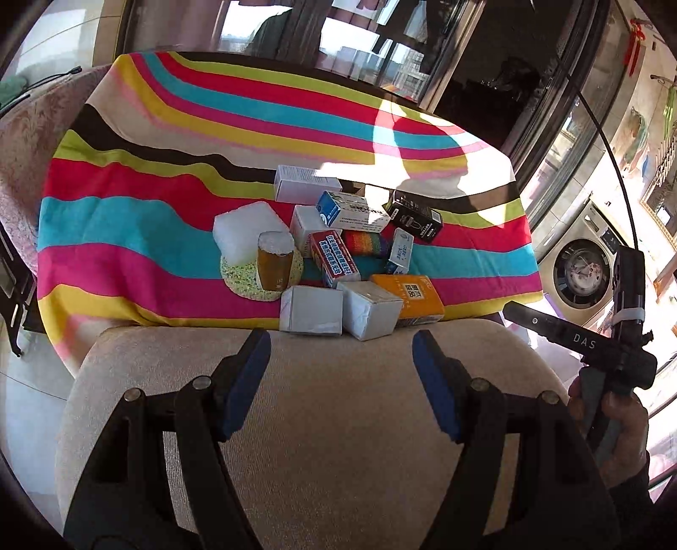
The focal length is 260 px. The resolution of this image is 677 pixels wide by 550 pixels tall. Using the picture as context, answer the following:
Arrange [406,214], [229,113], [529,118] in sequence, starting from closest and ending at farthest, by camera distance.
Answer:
[406,214] < [229,113] < [529,118]

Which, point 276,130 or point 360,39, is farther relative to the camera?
point 360,39

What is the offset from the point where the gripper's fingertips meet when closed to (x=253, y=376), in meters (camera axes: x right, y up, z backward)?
(-0.034, -0.008, 0.042)

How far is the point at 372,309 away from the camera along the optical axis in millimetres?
185

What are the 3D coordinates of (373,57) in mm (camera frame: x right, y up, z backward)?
(100, 666, -649)

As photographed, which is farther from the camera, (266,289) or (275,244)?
(266,289)

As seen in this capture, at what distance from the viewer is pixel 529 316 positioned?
0.179 m

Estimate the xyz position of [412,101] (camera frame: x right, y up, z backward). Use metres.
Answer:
(0.228, 0.529, -0.717)

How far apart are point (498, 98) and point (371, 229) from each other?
2.629 meters

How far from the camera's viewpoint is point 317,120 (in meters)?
0.501

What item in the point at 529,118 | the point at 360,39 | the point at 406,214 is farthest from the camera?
the point at 529,118

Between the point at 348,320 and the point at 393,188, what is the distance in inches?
13.40

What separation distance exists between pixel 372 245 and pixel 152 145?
33.0 cm

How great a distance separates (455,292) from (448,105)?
288.7 centimetres

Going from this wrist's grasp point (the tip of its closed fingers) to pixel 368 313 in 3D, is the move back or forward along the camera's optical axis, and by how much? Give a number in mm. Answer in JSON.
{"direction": "forward", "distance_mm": 53}

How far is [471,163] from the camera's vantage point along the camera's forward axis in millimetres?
544

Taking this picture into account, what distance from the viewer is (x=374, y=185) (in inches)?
17.67

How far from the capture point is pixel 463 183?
0.527m

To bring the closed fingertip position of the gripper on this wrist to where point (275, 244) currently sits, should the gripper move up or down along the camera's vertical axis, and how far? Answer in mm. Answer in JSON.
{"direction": "up", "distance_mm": 48}

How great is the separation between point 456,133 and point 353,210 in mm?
580

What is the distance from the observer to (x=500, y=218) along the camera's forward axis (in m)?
0.492

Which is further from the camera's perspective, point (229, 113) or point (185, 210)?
point (229, 113)

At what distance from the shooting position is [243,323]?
0.195 m

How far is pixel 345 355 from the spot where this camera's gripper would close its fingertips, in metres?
0.054

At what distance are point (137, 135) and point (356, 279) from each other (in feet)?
1.187

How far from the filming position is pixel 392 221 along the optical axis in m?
0.356

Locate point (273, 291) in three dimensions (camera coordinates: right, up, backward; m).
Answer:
(-0.057, -0.023, -0.208)
